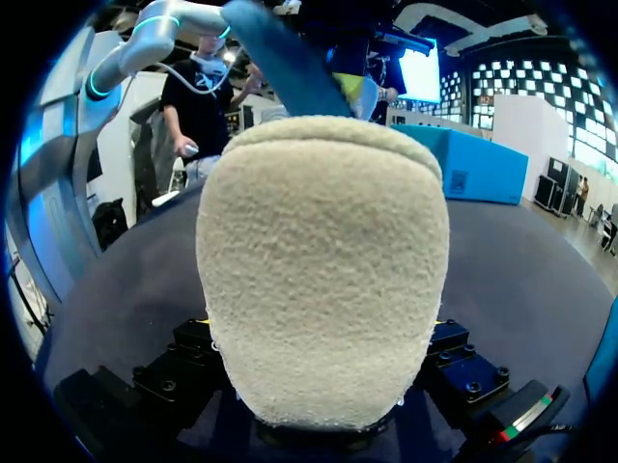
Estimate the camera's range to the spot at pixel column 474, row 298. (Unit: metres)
0.141 metres.
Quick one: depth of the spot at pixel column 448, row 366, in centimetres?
5.0 centimetres.
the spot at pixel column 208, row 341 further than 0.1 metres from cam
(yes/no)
No.
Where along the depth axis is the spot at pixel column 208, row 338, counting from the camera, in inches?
2.5 inches.
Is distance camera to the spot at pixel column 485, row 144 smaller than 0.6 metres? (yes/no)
Yes.
